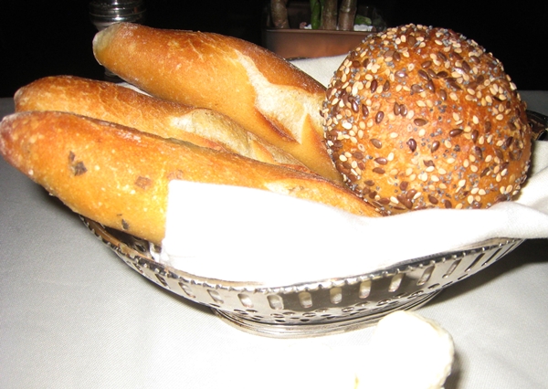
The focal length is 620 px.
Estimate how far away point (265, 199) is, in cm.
25.3
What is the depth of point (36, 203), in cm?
41.3
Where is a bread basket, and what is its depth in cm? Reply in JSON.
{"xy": [315, 294], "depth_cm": 25.4}
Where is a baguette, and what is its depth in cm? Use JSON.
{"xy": [148, 114], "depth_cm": 33.0}
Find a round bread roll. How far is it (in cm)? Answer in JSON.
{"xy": [426, 123], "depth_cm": 28.7}
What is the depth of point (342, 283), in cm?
24.8
